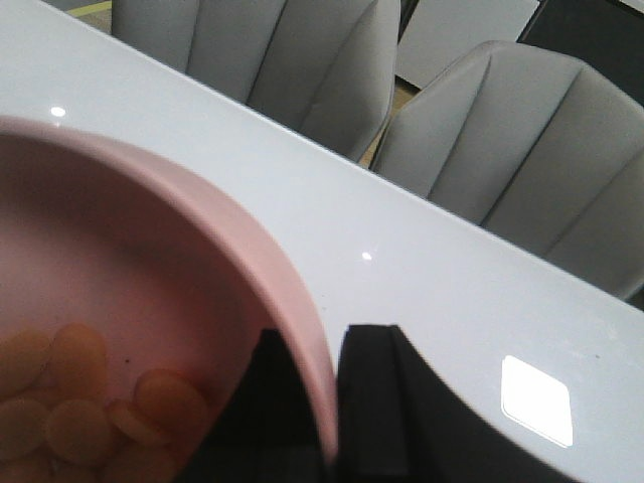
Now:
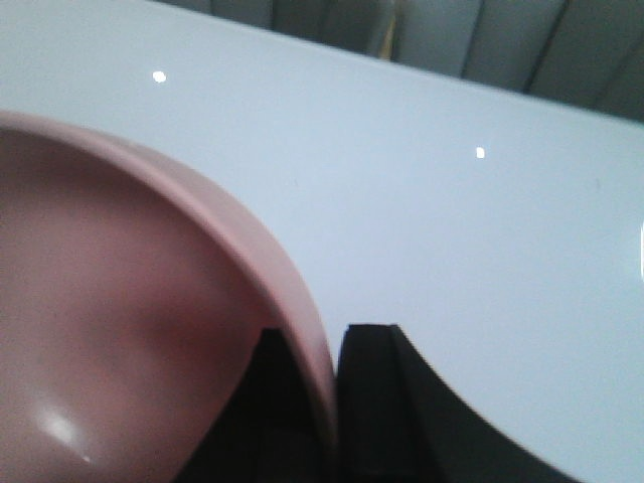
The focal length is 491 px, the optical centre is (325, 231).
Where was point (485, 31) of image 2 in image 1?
[456, 166]
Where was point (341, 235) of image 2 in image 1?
hidden
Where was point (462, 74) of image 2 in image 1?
[427, 198]
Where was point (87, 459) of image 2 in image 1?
out of view
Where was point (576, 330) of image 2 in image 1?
out of view
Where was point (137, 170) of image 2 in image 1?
moved
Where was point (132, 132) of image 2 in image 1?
hidden
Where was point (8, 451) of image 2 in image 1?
out of view
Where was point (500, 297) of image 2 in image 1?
hidden
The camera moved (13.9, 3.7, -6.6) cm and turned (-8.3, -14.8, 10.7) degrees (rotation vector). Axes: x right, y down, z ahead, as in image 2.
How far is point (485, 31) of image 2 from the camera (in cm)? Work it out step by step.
Same point in image 1: (456, 166)
Lens distortion: small
Without the rotation = (456, 166) rotated by (8.3, 14.8, -10.7) degrees = (588, 40)
Shift in x = 588 - 485 = 103 px
Pixels from centre = 588 - 325 = 263 px
Depth = (focal length * move right - pixels from centre * move ahead) / shift = (491 * 13.9 - 263 * (-6.6)) / 103 = (6824.9 - (-1735.8)) / 103 = 8560.7 / 103 = 83.1 cm
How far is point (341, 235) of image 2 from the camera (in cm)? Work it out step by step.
Same point in image 1: hidden, so can't triangulate
Estimated depth ≈ 46.7 cm
